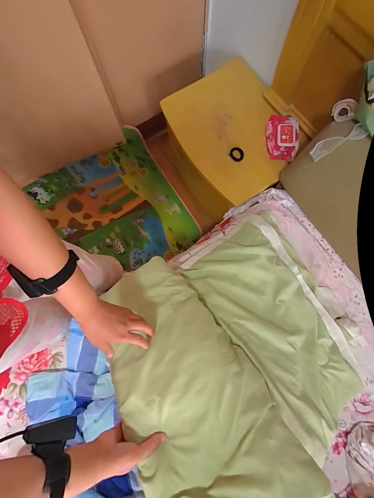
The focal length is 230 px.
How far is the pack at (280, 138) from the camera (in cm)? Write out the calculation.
Edges: (281, 115), (281, 160)
True size ≈ 16.7 cm
Apparent size = 160 − 115 = 45 px
Depth = focal length × true size / apparent size = 230 × 16.7 / 45 = 85.4 cm
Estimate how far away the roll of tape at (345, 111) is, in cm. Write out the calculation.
Edges: (331, 110), (355, 110)
True size ≈ 6.2 cm
Apparent size = 355 − 331 = 24 px
Depth = focal length × true size / apparent size = 230 × 6.2 / 24 = 59.4 cm
